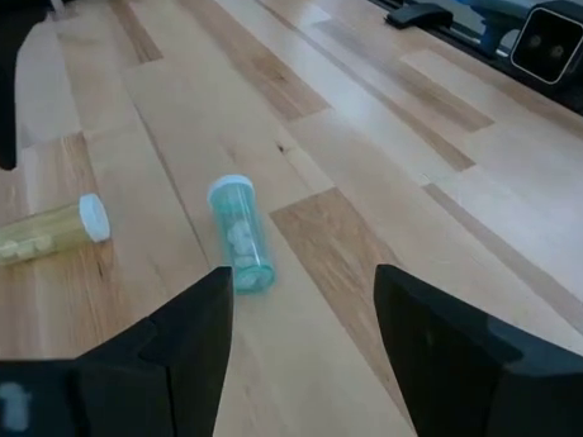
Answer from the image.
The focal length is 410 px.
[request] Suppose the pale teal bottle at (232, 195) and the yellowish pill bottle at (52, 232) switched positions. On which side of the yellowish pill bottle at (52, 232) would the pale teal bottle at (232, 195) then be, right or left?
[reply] Left
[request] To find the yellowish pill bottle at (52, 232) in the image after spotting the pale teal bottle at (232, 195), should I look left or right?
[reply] Left
